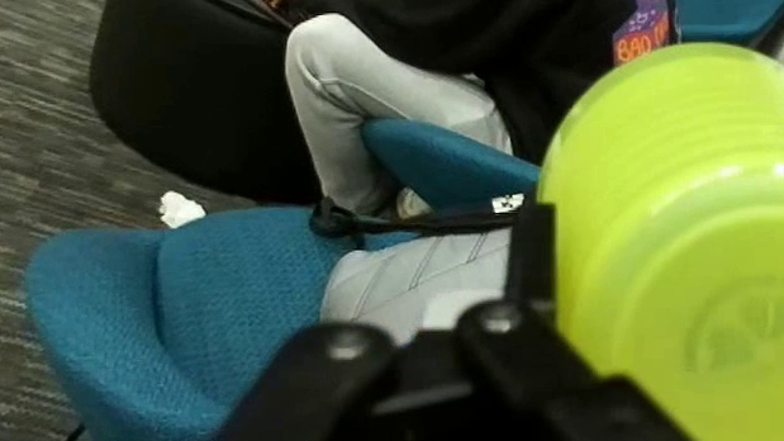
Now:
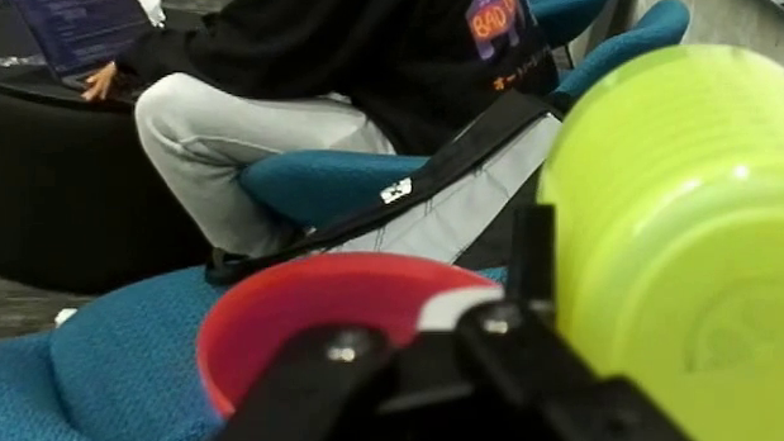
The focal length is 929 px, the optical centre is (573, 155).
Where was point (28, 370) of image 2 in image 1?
[137, 268]
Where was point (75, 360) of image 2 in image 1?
[177, 270]
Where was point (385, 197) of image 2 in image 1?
[495, 206]
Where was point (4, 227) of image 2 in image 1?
[141, 100]
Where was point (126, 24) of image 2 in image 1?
out of view
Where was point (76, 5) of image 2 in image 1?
out of view
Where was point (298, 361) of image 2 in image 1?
on the gripper
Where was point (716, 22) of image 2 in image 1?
out of view
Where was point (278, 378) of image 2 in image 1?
on the gripper
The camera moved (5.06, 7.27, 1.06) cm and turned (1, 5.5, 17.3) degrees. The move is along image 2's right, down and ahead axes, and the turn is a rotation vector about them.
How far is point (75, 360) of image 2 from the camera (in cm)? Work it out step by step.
In image 1: (177, 270)
Lens distortion: small
Without the rotation = (177, 270) rotated by (-1, -5.5, -17.3) degrees = (125, 424)
Shift in y = 424 - 360 = 64 px
Pixels from centre = 424 - 155 = 269 px
Depth = (focal length * move down - pixels from centre * move ahead) / shift = (929 * 7.27 - 269 * 1.06) / 64 = (6753.83 - 285.14) / 64 = 6468.69 / 64 = 101.1 cm
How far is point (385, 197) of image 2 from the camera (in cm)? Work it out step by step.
In image 1: (495, 206)
Lens distortion: small
Without the rotation = (495, 206) rotated by (-1, -5.5, -17.3) degrees = (427, 257)
Shift in y = 257 - 197 = 60 px
Pixels from centre = 257 - 155 = 102 px
Depth = (focal length * move down - pixels from centre * move ahead) / shift = (929 * 7.27 - 102 * 1.06) / 60 = (6753.83 - 108.12) / 60 = 6645.71 / 60 = 110.8 cm
